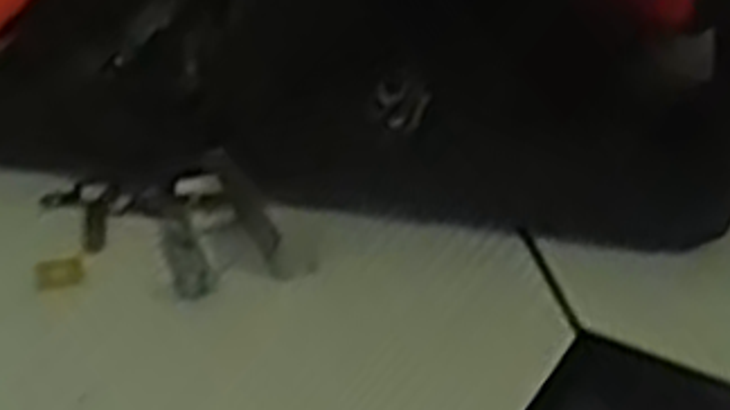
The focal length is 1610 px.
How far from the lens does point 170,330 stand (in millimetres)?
485

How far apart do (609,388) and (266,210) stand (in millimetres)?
121

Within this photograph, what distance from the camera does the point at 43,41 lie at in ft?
1.935

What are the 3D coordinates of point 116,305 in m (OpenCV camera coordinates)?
(-0.075, 0.030, 0.492)

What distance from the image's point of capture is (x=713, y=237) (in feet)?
1.674

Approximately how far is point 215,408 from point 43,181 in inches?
4.47

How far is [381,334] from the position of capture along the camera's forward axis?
0.487m

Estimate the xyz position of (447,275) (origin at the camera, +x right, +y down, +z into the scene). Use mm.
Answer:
(26, 22, 504)

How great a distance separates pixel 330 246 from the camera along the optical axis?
1.667 feet

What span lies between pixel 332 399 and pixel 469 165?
0.150 meters

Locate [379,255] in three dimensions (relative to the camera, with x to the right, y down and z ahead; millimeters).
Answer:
(5, 16, 508)

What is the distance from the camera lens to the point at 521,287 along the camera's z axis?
50.7 centimetres

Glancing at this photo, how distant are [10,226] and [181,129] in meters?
0.065

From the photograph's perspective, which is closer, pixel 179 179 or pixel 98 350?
pixel 98 350

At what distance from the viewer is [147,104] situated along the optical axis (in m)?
0.556

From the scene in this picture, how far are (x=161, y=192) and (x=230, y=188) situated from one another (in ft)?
0.079

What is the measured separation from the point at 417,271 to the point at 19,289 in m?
0.122

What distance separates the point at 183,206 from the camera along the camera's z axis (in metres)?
0.521

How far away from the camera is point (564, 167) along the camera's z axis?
1.851ft
